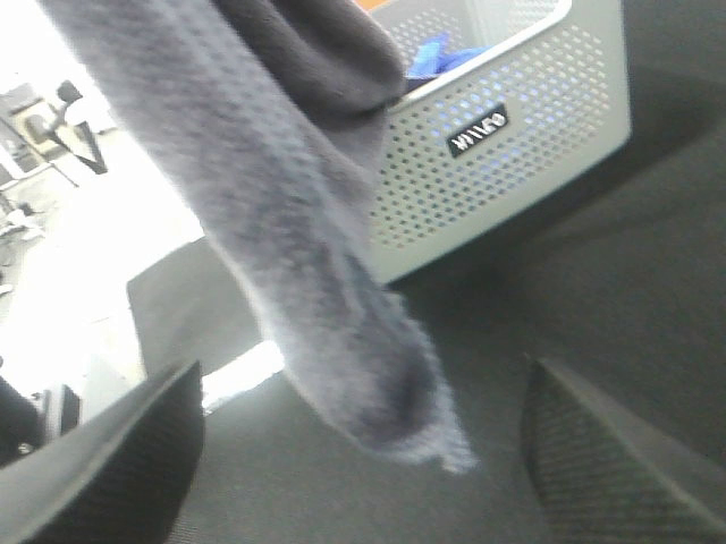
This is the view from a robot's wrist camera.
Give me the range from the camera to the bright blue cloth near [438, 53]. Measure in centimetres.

65.5

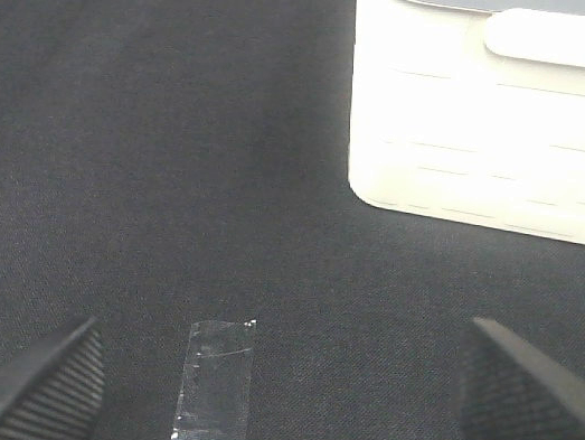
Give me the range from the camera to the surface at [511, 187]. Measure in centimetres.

40.4

